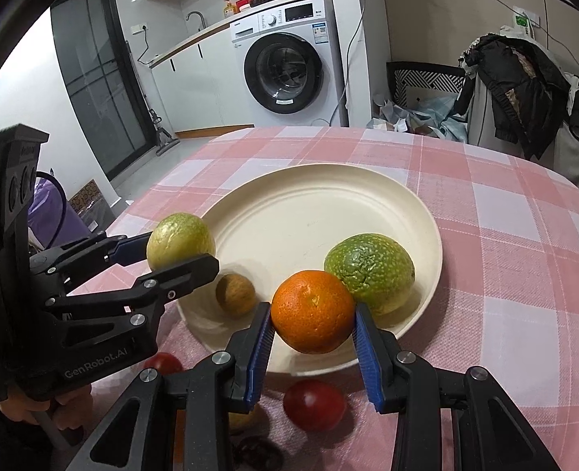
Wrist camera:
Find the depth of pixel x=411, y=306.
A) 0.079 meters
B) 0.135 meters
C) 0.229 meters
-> B) 0.135 meters
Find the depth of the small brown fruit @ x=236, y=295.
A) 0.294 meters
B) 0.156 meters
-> B) 0.156 meters
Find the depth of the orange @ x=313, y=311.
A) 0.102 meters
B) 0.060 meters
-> A) 0.102 meters
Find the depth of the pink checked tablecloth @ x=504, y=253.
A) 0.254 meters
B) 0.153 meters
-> B) 0.153 meters
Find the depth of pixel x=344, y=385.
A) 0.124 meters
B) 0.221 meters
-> A) 0.124 meters
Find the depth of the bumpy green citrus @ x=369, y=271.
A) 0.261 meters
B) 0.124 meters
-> B) 0.124 meters
